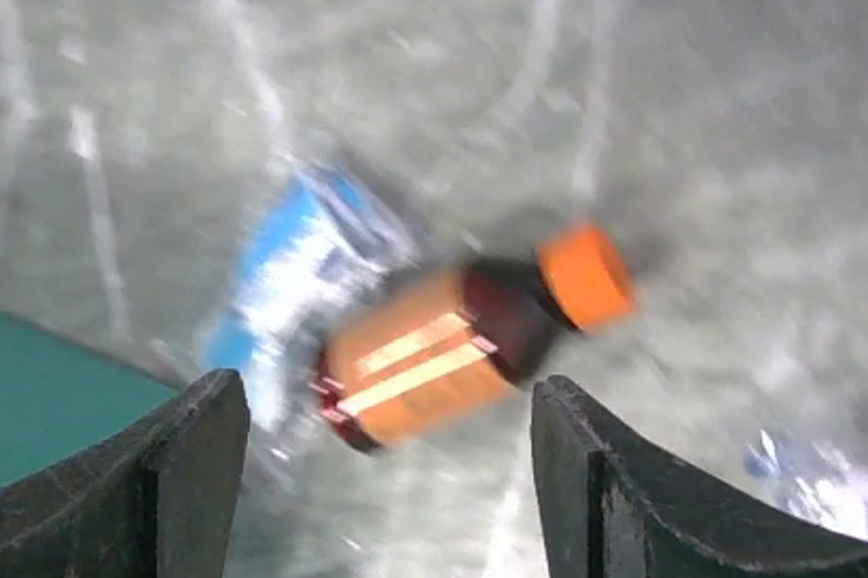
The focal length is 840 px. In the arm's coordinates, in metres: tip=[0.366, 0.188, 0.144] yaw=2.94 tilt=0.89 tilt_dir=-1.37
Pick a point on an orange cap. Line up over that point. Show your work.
Orange cap: pixel (585, 274)
Where the gripper would land: (560, 324)
Offset right in the image ≈ 0.007 m
Offset up in the image ≈ 0.015 m
Image right, in the arm's axes = (cos(yaw), sin(yaw)) = (cos(2.94), sin(2.94)) = (-0.980, 0.200)
Image up, in the arm's axes = (-sin(yaw), cos(yaw)) = (-0.200, -0.980)
Move = offset right × image right + offset up × image up = 0.007 × (-0.980, 0.200) + 0.015 × (-0.200, -0.980) = (-0.010, -0.013) m
Goal = tip + move = (0.366, 0.188) + (-0.010, -0.013) = (0.356, 0.175) m
Distance to move = √((-0.010)² + (-0.013)²) = 0.016 m
Already lined up (within 0.02 m)? 0.016 < 0.02, so yes
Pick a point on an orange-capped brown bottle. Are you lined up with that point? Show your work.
Orange-capped brown bottle: pixel (473, 329)
Where the gripper would land: (560, 324)
Offset right in the image ≈ -0.023 m
Offset up in the image ≈ -0.002 m
Image right, in the arm's axes = (cos(yaw), sin(yaw)) = (cos(2.94), sin(2.94)) = (-0.980, 0.200)
Image up, in the arm's axes = (-sin(yaw), cos(yaw)) = (-0.200, -0.980)
Move = offset right × image right + offset up × image up = -0.023 × (-0.980, 0.200) + (-0.002) × (-0.200, -0.980) = (0.023, -0.003) m
Goal = tip + move = (0.366, 0.188) + (0.023, -0.003) = (0.389, 0.185) m
Distance to move = √(0.023² + (-0.003)²) = 0.023 m
Lined up (within 0.02 m)? 0.023 ≥ 0.02, so no
